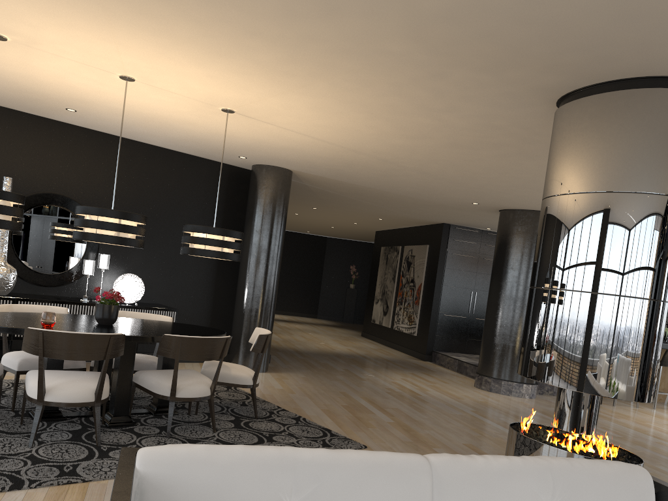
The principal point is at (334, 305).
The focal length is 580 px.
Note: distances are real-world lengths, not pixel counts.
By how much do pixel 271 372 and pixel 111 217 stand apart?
3906mm

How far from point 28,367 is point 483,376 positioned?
247 inches

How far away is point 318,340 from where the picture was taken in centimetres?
1253

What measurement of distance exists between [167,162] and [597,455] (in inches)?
235

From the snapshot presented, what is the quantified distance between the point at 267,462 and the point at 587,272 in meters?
2.45

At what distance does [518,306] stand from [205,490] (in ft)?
24.3

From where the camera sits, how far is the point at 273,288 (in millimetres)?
7704

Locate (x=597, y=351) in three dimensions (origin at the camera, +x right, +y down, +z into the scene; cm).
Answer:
(153, 27, 336)

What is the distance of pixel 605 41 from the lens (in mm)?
2910

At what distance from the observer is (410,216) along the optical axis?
36.0 feet

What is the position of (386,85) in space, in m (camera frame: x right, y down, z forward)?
(0.36, -1.51, 3.97)

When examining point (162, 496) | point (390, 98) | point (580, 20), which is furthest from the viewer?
point (390, 98)

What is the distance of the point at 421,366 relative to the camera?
10.4 metres

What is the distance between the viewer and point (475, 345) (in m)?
11.6

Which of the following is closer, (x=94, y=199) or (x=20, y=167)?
(x=20, y=167)

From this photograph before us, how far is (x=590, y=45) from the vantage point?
297 cm

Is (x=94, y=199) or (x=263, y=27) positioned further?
(x=94, y=199)

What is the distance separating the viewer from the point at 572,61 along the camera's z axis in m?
3.20

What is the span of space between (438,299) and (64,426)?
8.17 m

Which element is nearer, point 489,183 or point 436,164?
point 436,164

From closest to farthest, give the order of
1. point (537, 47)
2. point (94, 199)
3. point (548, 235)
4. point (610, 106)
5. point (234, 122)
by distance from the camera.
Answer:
point (537, 47)
point (610, 106)
point (548, 235)
point (234, 122)
point (94, 199)

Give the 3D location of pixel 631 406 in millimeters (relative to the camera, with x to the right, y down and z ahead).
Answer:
(4667, 1573, 9025)

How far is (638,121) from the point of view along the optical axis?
3.28m
